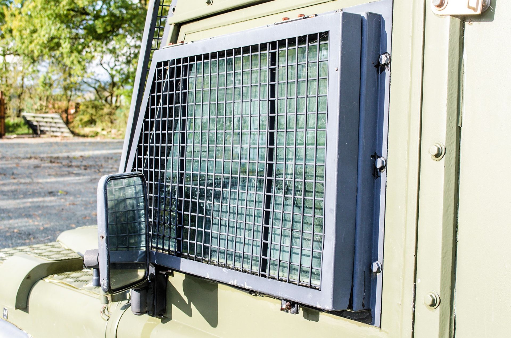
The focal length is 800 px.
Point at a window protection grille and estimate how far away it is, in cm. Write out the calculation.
Position in the image: (259, 158)
Edge pixels: (255, 289), (266, 27)
Span in the image = sqrt((266 - 255)**2 + (289 - 27)**2) = 262 px
Physical span ~ 43.4 cm
Distance from the camera = focal length * physical span / span in the image = 800 * 43.4 / 262 = 132.5 cm
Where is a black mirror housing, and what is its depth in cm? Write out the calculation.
Position in the image: (122, 232)
Edge pixels: (122, 291), (123, 173)
Span in the image = sqrt((123 - 122)**2 + (291 - 173)**2) = 118 px
Physical span ~ 21.5 cm
Distance from the camera = focal length * physical span / span in the image = 800 * 21.5 / 118 = 145.8 cm
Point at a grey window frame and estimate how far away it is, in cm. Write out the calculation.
Position in the image: (334, 168)
Edge pixels: (302, 21), (302, 303)
Span in the image = 303 - 21 = 282 px
Physical span ~ 42.9 cm
Distance from the camera = focal length * physical span / span in the image = 800 * 42.9 / 282 = 121.7 cm
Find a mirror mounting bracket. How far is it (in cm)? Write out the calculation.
Position in the image: (151, 294)
Edge pixels: (140, 315), (161, 268)
Span in the image = sqrt((161 - 140)**2 + (315 - 268)**2) = 51 px
Physical span ~ 10.0 cm
Distance from the camera = focal length * physical span / span in the image = 800 * 10.0 / 51 = 156.9 cm
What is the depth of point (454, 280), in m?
1.14
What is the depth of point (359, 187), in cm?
122.2
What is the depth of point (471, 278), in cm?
112.5
